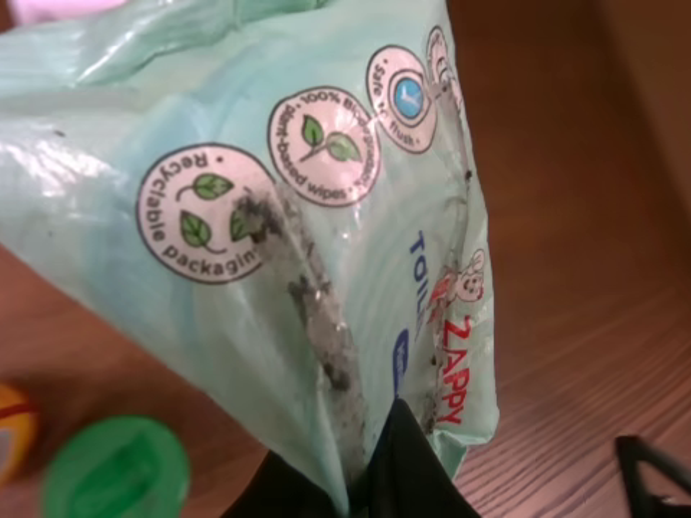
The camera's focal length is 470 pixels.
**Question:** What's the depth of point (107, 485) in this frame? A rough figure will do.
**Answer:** 0.22m.

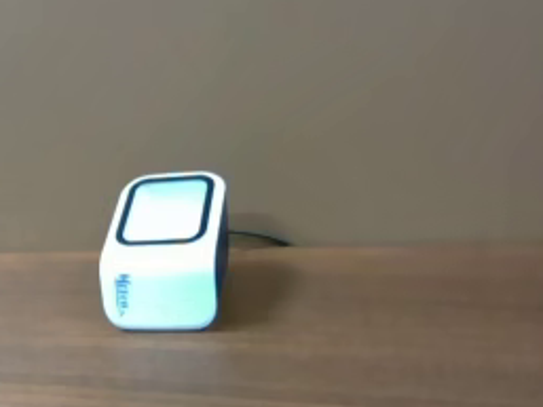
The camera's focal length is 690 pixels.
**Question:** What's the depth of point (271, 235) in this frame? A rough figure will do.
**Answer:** 0.65m.

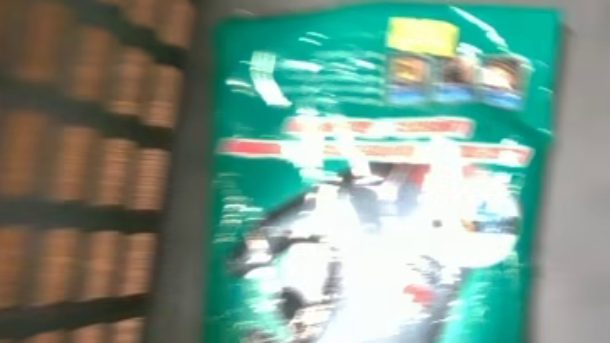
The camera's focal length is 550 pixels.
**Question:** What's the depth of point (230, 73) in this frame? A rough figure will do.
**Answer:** 0.25m.

